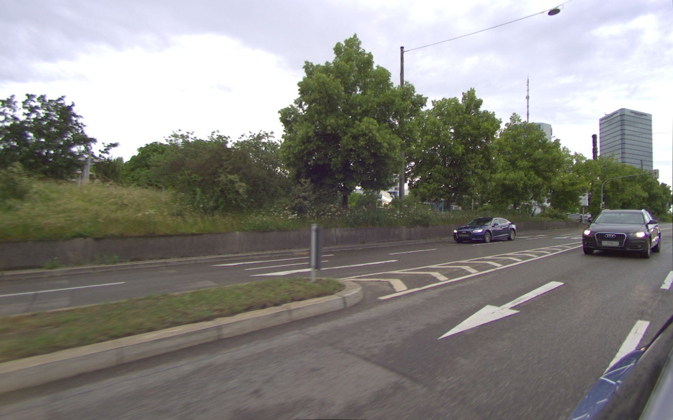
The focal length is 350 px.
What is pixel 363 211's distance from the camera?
1901 cm

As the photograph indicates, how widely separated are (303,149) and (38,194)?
10.8 metres

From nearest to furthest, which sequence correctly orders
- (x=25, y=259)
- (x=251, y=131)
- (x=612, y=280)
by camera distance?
(x=612, y=280), (x=25, y=259), (x=251, y=131)

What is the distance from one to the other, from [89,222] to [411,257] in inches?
426

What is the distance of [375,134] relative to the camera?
1593cm

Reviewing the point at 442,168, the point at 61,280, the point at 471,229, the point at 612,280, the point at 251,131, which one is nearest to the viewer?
the point at 612,280

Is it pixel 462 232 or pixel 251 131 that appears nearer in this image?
pixel 462 232

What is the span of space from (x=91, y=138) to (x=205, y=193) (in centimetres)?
2983

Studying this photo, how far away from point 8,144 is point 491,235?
49.9 metres

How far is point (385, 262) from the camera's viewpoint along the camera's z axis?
34.8ft

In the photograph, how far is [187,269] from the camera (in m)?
10.2

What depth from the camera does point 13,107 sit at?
37.4 m

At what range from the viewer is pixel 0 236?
32.9 ft

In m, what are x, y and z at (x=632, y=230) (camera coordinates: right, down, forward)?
(9.80, 0.76, 11.36)

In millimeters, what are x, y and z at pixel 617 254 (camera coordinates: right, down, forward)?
(9824, 1597, 11978)

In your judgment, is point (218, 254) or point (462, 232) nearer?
point (218, 254)

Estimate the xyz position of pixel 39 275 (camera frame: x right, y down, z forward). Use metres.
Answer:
(-8.12, 1.86, 9.67)

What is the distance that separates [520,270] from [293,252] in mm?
8669

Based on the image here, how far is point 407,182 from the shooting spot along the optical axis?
27808 mm

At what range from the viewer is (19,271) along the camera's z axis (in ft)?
31.7

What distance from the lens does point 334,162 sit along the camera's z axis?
57.5ft

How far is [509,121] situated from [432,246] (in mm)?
21552

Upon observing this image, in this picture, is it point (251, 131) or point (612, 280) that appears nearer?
point (612, 280)
